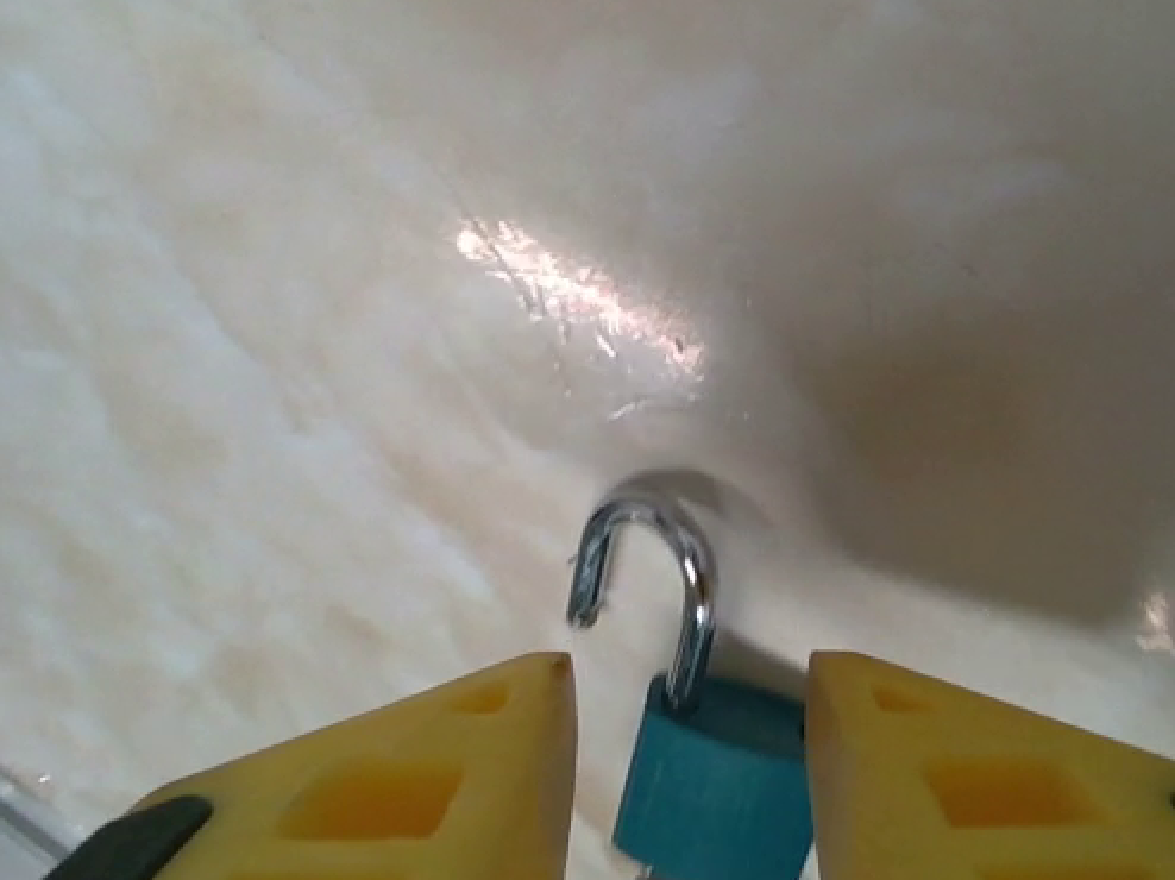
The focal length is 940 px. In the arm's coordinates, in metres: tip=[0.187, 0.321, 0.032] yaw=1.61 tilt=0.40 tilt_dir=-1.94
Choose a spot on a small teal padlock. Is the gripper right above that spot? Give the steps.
Small teal padlock: at (714, 816)
Going straight down, the gripper lands at: (756, 587)
Gap right in the picture ≈ -0.001 m
Gap up in the picture ≈ -0.024 m
Picture right, in the arm's axes = (cos(yaw), sin(yaw)) = (cos(1.61), sin(1.61)) = (-0.039, 0.999)
Picture up, in the arm's axes = (-sin(yaw), cos(yaw)) = (-0.999, -0.039)
Move = gap right × picture right + gap up × picture up = -0.001 × (-0.039, 0.999) + (-0.024) × (-0.999, -0.039) = (0.024, 0.000) m
Target = tip + move = (0.187, 0.321) + (0.024, 0.000) = (0.211, 0.321) m
Length of the move = √(0.024² + 0.000²) = 0.024 m
Lined up (within 0.02 m)? 0.024 ≥ 0.02, so no
